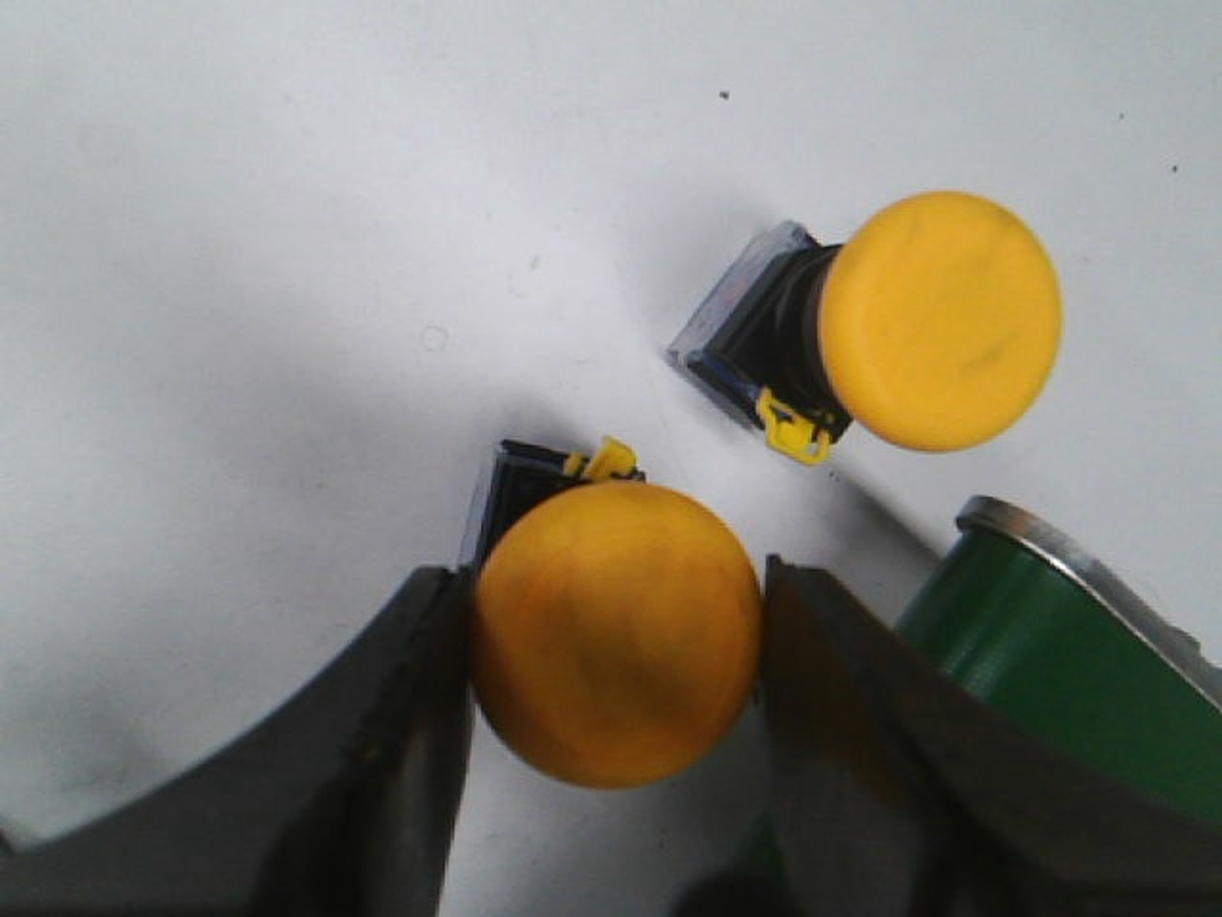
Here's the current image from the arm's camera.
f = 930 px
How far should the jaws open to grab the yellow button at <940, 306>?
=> about 3.8 cm
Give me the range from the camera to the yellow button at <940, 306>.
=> about 13.7 cm
